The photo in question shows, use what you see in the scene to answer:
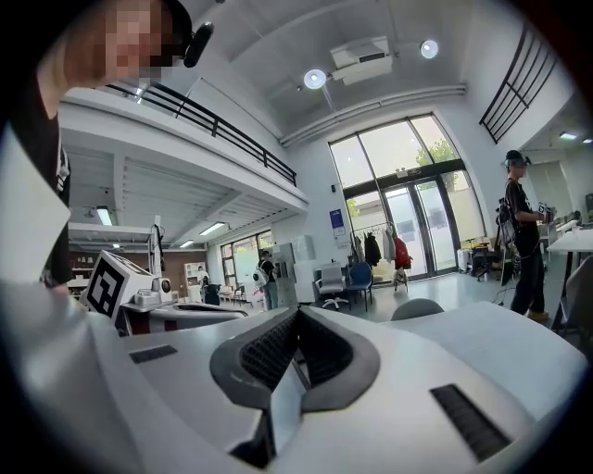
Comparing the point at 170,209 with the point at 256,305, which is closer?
the point at 170,209

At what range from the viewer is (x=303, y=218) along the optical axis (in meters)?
3.875

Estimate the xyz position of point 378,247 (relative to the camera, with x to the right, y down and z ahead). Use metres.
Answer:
(1.859, 0.226, 3.022)

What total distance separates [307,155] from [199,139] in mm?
3298

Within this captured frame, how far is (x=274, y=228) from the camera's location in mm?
4294

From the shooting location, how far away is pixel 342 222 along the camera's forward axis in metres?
3.399

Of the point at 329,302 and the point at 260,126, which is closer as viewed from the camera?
the point at 329,302

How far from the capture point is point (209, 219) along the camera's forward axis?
3199 millimetres

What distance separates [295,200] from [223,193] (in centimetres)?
163.7

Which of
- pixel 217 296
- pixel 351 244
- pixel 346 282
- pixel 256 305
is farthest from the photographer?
pixel 256 305

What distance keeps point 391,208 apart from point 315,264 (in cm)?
243.1

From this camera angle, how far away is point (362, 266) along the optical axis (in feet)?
8.462

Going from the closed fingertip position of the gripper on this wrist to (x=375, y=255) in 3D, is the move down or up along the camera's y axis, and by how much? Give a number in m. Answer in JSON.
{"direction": "down", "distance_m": 0.339}

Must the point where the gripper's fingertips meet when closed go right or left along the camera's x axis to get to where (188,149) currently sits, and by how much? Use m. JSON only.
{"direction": "left", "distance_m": 1.344}

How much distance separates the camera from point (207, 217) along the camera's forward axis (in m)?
2.917

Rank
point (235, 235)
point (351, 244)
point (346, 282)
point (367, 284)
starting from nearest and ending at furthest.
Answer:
point (367, 284), point (346, 282), point (351, 244), point (235, 235)

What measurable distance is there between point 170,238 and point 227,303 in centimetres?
332.5

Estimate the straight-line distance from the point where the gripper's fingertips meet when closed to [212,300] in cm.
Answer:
229.4

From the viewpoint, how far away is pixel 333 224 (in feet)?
11.482

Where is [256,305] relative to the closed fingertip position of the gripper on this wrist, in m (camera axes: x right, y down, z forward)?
(-1.354, 2.093, 3.937)

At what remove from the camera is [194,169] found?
144.0 cm

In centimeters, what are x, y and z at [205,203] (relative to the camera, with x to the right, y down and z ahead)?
(-207.6, -77.0, 269.3)

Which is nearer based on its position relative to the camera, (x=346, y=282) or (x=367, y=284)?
(x=367, y=284)

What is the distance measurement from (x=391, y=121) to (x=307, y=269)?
503.3 centimetres

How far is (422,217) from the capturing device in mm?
2774

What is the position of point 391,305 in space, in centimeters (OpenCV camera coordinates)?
(166.4, 121.3, 211.3)

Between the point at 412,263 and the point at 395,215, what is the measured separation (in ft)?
4.209
